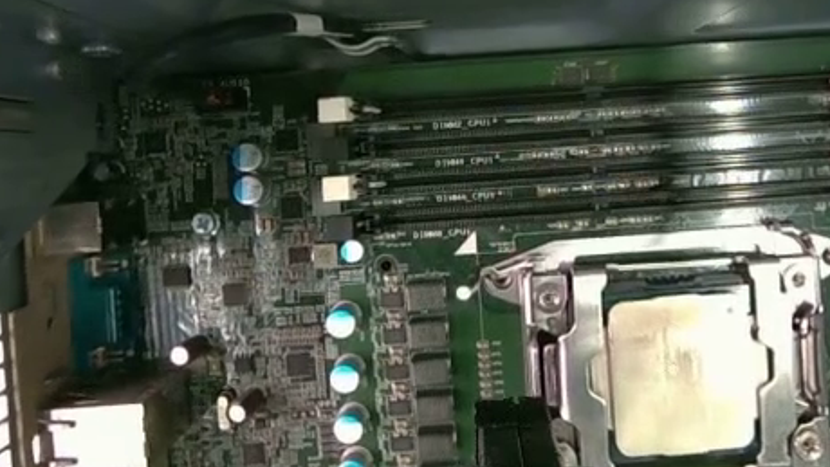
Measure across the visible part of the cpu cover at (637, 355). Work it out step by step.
Real size ≈ 8.1 cm
Edge pixels: (526, 361), (819, 347)
Size in the image = √((819 − 526)² + (361 − 347)²) = 293 px
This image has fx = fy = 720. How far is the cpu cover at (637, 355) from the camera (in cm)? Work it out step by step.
Distance = focal length × real size / size in the image = 720 × 8.1 / 293 = 19.9 cm
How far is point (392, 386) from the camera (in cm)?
20.0
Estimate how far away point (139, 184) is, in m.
0.20
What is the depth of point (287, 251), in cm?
20.0
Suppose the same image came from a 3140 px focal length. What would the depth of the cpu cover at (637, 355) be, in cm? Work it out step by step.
Distance = focal length × real size / size in the image = 3140 × 8.1 / 293 = 86.8 cm
